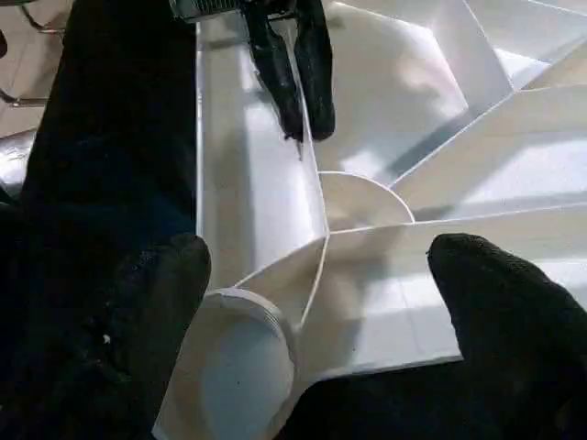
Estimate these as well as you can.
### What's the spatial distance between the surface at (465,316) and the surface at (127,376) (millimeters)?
71 millimeters

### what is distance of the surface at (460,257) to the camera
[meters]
0.083 meters

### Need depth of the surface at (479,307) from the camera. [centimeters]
7.7 centimeters

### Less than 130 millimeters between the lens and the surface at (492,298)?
Yes

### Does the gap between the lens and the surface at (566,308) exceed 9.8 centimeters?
No

